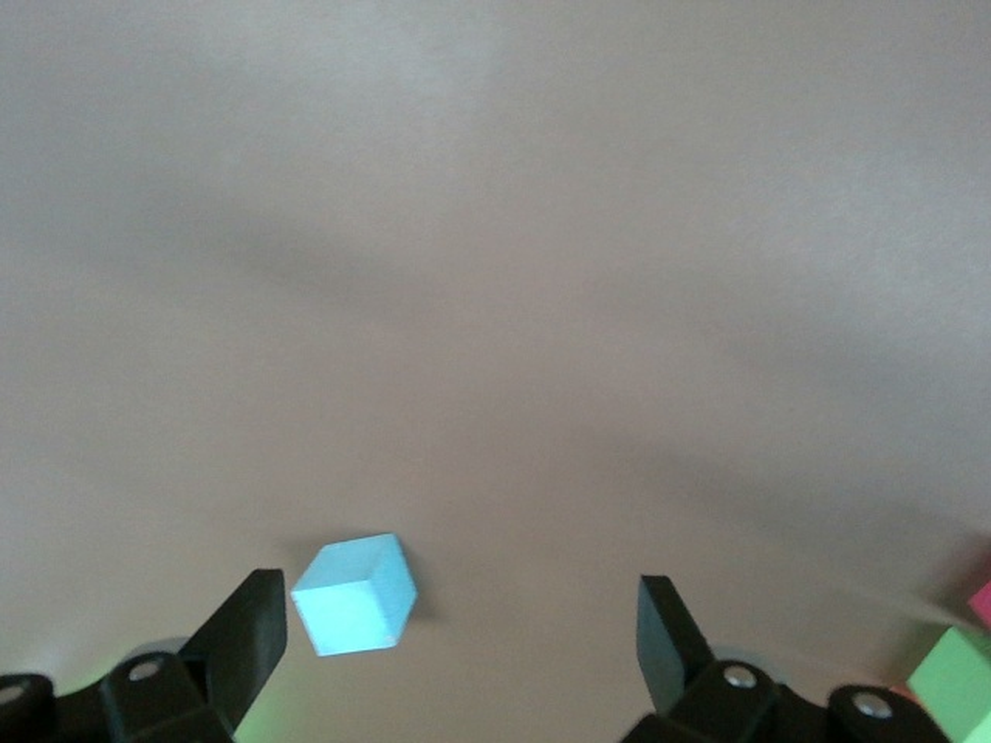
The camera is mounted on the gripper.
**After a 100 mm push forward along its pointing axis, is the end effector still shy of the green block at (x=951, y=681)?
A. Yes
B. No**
A.

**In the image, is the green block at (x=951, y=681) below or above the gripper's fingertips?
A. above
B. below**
B.

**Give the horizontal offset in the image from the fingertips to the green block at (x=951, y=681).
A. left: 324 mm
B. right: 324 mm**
B.

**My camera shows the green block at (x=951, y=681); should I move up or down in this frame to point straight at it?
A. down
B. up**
A.

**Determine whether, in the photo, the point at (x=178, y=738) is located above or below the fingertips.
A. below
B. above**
A.

